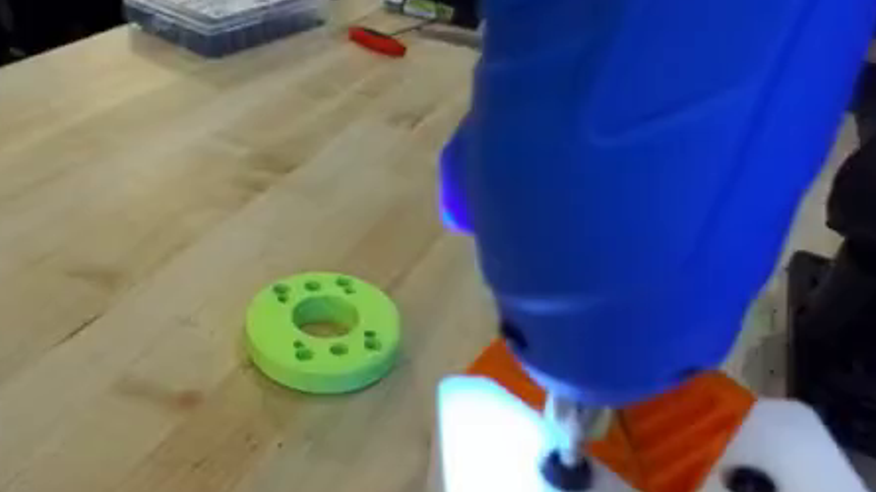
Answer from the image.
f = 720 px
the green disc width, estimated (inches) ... 3.3
